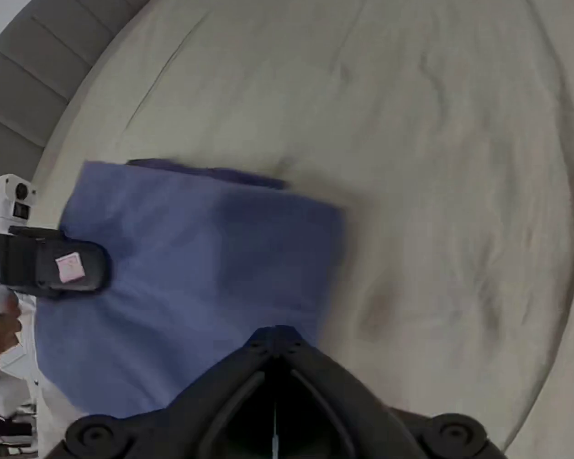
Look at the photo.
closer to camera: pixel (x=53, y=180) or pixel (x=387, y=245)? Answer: Pixel (x=387, y=245).
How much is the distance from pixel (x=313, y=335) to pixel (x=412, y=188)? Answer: Roughly 10.8 centimetres.
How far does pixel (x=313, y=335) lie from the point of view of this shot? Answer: Roughly 14.4 centimetres.
